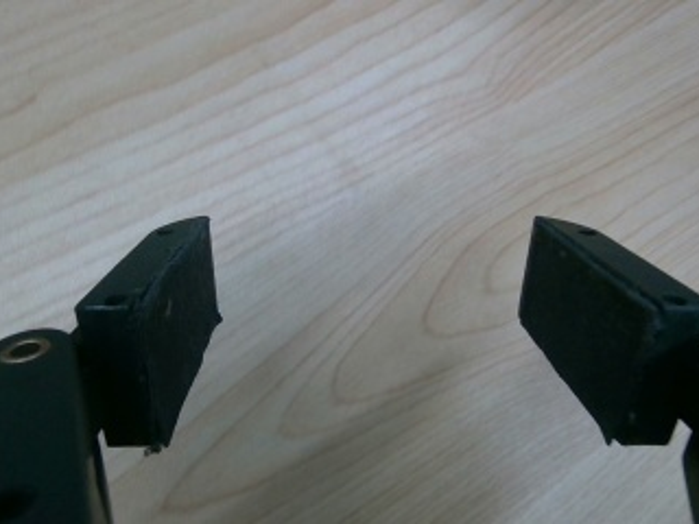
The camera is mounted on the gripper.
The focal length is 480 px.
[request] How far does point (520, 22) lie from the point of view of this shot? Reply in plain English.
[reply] Point (520, 22) sits 6.9 inches from the camera.
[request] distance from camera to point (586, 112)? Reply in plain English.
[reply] Measured from the camera, point (586, 112) is 6.3 inches away.
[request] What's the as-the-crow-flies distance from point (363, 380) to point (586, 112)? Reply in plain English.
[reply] In the real scene, point (363, 380) and point (586, 112) are separated by 4.6 inches, point to point.
